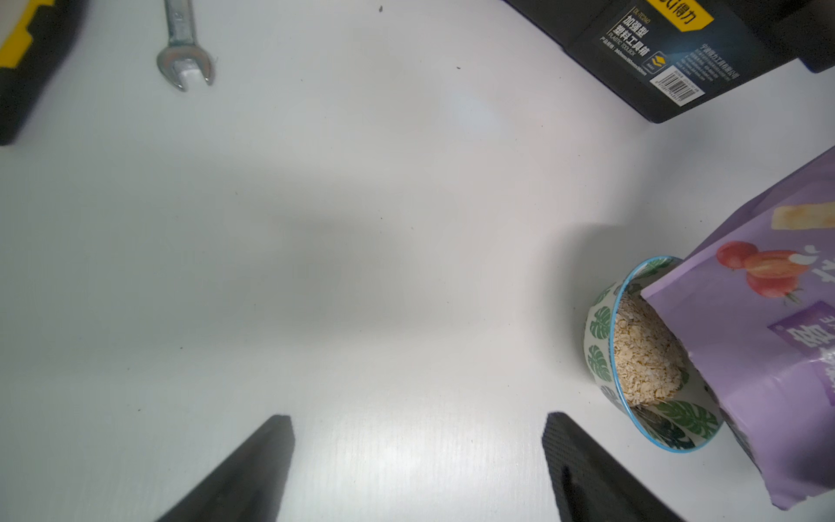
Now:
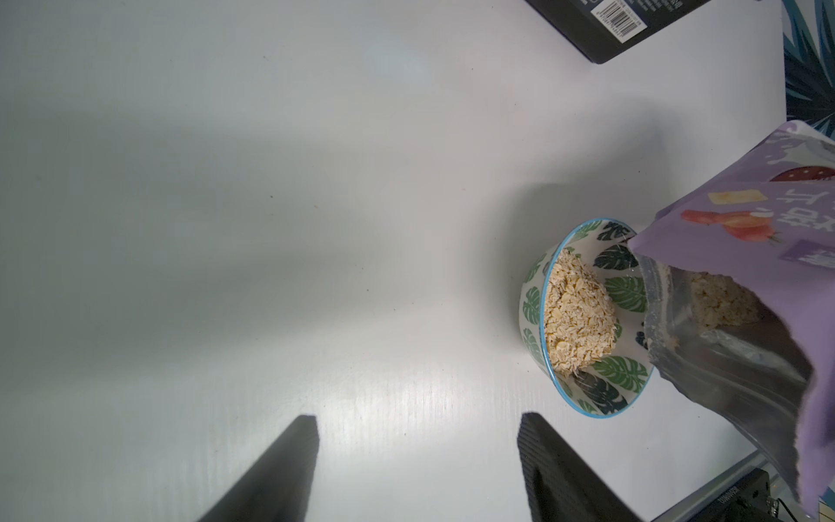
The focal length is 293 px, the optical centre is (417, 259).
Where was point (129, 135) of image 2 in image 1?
[293, 163]
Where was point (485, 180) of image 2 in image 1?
[551, 217]
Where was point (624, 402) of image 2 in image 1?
[691, 444]
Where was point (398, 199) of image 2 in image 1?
[476, 227]
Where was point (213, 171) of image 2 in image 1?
[343, 193]
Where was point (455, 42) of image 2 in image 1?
[529, 104]
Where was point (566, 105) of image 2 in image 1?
[626, 157]
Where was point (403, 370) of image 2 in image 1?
[473, 378]
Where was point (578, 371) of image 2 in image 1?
[641, 407]
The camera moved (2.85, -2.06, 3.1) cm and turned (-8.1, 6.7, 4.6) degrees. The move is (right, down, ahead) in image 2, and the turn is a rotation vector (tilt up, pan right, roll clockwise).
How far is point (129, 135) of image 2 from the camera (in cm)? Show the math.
Same point in image 1: (293, 163)
Lens distortion: small
With the camera's turn undone = (293, 163) rotated by (8.1, -6.7, -4.6) degrees = (231, 120)
Shift in x = 231 - 129 = 102 px
Pixels from centre = 231 - 417 = -186 px
Depth = (focal length · move right - pixels from centre · move ahead) / shift = (293 · 2.85 - (-186) · 3.1) / 102 = (835.05 - (-576.6)) / 102 = 1411.65 / 102 = 13.8 cm
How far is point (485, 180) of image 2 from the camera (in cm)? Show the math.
Same point in image 1: (551, 217)
Lens distortion: small
With the camera's turn undone = (551, 217) rotated by (8.1, -6.7, -4.6) degrees = (510, 167)
Shift in x = 510 - 485 = 25 px
Pixels from centre = 510 - 417 = 93 px
Depth = (focal length · move right - pixels from centre · move ahead) / shift = (293 · 2.85 - 93 · 3.1) / 25 = (835.05 - 288.3) / 25 = 546.75 / 25 = 21.9 cm
